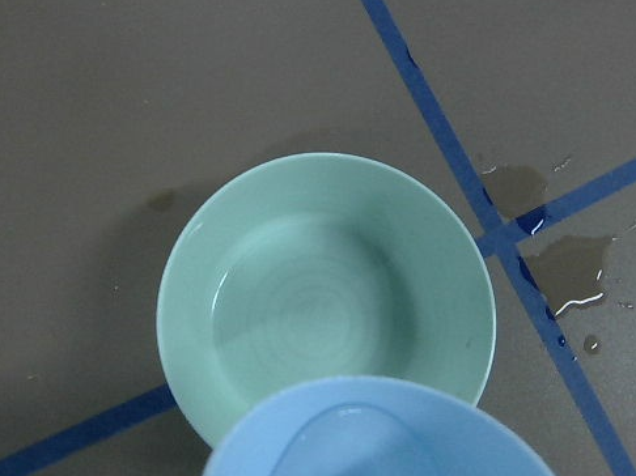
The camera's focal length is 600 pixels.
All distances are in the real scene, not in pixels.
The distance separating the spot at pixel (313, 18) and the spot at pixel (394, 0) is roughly 4.1 cm.
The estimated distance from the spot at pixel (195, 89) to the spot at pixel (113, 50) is 4.1 cm.
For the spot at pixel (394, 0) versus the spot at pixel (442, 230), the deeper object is the spot at pixel (394, 0).
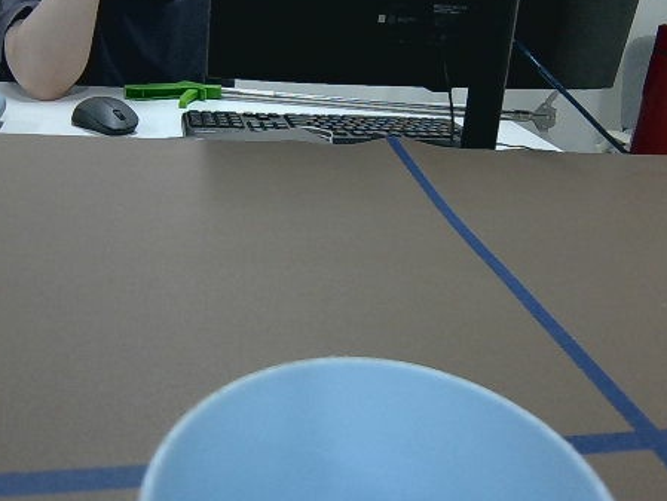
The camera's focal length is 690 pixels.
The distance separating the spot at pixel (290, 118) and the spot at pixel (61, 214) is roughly 63.2 cm.
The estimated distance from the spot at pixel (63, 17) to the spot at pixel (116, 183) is 66.4 cm.
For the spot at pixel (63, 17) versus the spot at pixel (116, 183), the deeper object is the spot at pixel (63, 17).
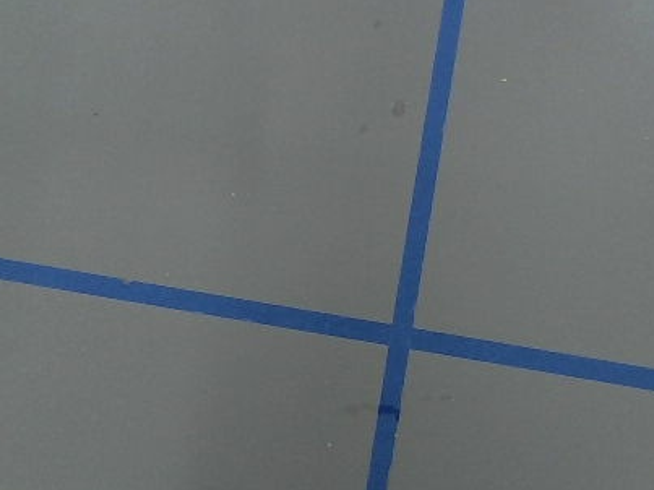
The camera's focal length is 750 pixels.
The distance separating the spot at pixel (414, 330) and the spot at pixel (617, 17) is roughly 18.2 cm.
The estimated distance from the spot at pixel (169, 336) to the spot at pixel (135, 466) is 6.3 cm.
